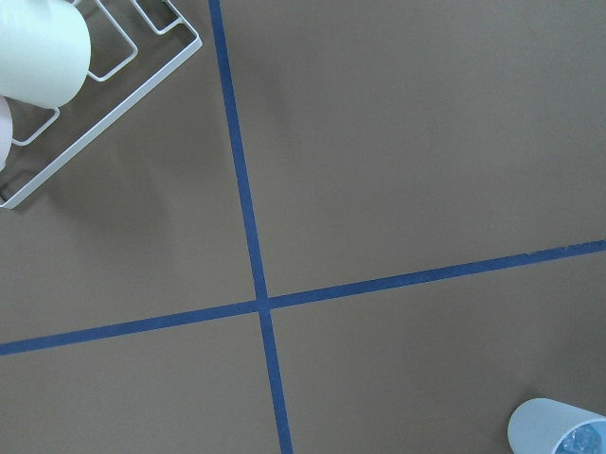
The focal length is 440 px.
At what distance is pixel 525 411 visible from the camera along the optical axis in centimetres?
35.7

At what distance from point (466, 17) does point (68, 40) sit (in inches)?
12.90

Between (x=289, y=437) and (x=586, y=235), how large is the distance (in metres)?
0.31

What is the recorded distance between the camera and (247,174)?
1.272 ft

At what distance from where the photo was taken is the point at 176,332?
14.91 inches

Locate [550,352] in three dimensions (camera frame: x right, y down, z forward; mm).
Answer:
(212, 106, 377)

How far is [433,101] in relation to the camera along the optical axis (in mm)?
392

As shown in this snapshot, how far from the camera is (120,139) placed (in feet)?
1.28

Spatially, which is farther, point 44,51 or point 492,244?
point 492,244

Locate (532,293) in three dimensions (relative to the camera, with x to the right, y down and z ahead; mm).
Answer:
(198, 56, 380)

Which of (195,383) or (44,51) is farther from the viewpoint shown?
(195,383)

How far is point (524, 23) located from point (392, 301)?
0.912 ft

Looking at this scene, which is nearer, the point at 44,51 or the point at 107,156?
the point at 44,51

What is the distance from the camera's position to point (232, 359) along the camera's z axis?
377 millimetres

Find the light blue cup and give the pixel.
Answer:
(543, 424)

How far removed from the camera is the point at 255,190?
15.23 inches

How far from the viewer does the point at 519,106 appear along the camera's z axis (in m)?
0.39

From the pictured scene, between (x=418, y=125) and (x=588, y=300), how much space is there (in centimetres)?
21.1
